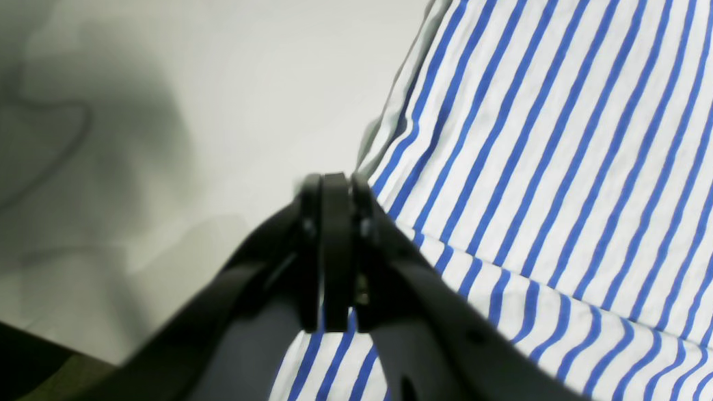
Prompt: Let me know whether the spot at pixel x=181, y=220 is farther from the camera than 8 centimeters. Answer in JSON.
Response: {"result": true}

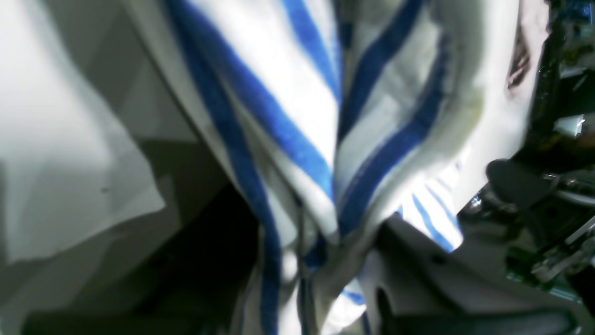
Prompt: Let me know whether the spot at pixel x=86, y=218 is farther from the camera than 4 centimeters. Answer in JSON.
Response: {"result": true}

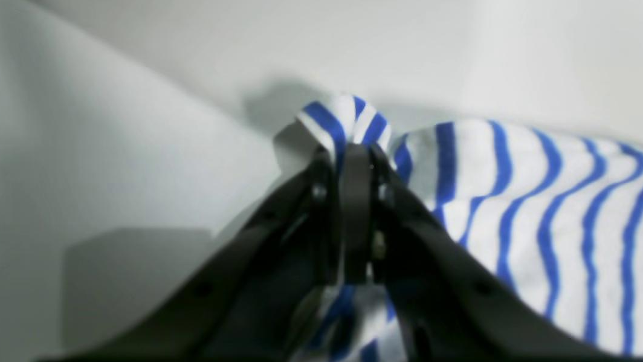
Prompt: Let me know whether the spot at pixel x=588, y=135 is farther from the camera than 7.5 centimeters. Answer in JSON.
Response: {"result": true}

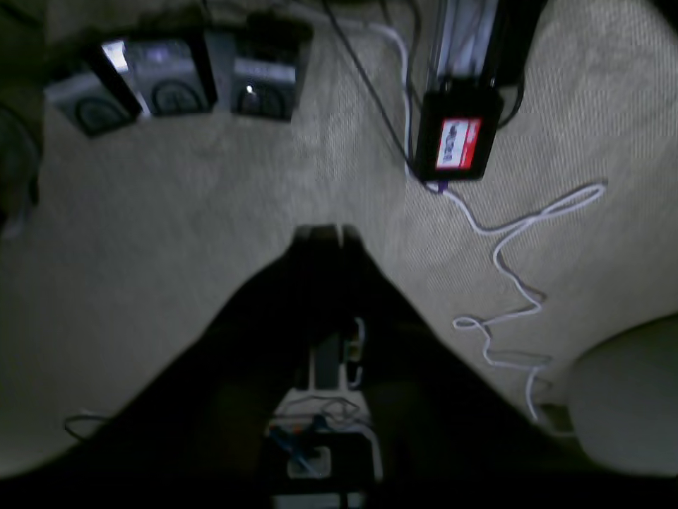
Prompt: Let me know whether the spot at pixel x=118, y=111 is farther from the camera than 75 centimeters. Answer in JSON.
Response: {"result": false}

